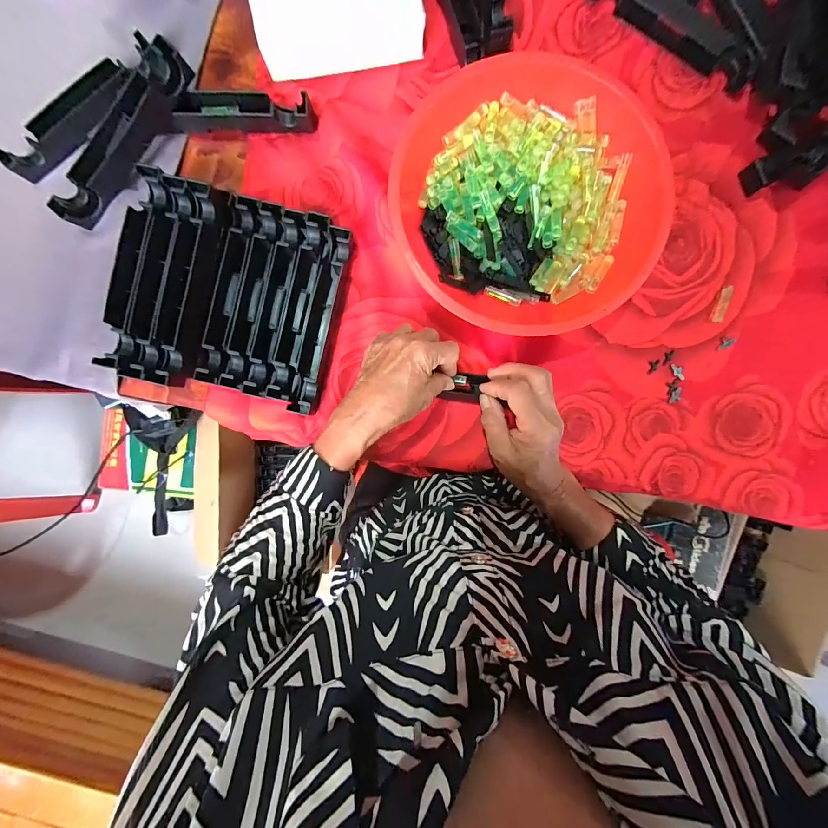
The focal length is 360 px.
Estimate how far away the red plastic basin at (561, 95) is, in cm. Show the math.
Opposite edges: (387, 193), (675, 193)
Actual size ≈ 28.6 cm
Size in pixels = 675 − 387 = 288 px
Distance from the camera = focal length × actual size ÷ size in pixels = 360 × 28.6 ÷ 288 = 35.8 cm
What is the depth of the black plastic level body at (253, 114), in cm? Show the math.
Opposite edges: (172, 112), (315, 113)
Actual size ≈ 15.1 cm
Size in pixels = √((315 − 172)² + (113 − 112)²) = 143 px
Distance from the camera = focal length × actual size ÷ size in pixels = 360 × 15.1 ÷ 143 = 38.0 cm
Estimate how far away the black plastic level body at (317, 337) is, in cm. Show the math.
Opposite edges: (342, 228), (303, 415)
Actual size ≈ 20.1 cm
Size in pixels = √((342 − 303)² + (415 − 228)²) = 191 px
Distance from the camera = focal length × actual size ÷ size in pixels = 360 × 20.1 ÷ 191 = 37.9 cm
